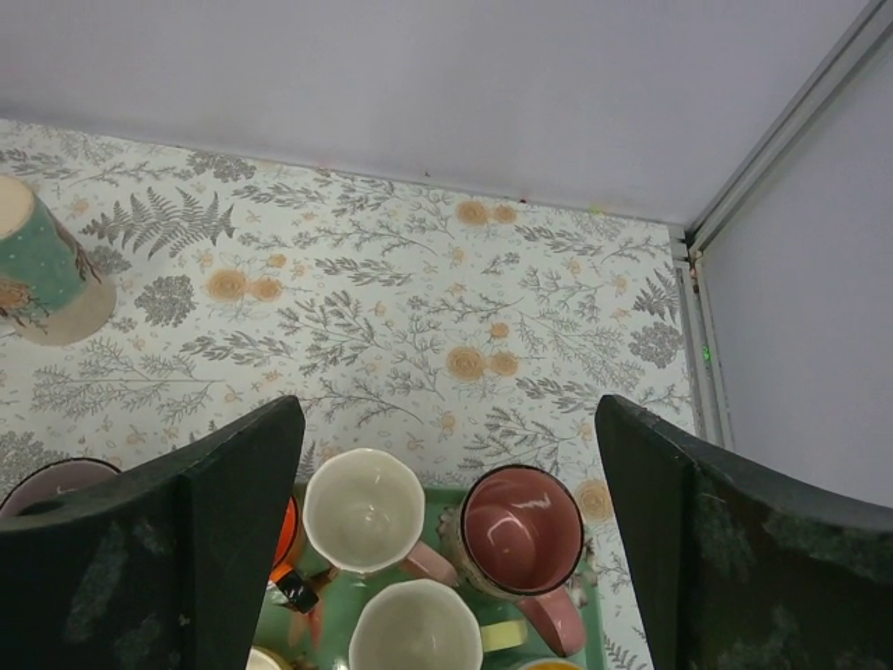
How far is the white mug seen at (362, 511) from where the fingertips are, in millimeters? The fingertips are 305 millimeters from the white mug seen at (362, 511).
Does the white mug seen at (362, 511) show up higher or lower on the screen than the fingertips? In the shot, the white mug seen at (362, 511) appears lower than the fingertips.
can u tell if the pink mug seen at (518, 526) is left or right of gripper That's right.
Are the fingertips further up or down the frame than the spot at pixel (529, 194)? In the frame, the fingertips appear further down.
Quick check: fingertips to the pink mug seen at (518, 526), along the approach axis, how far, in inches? Close to 4.0 inches.
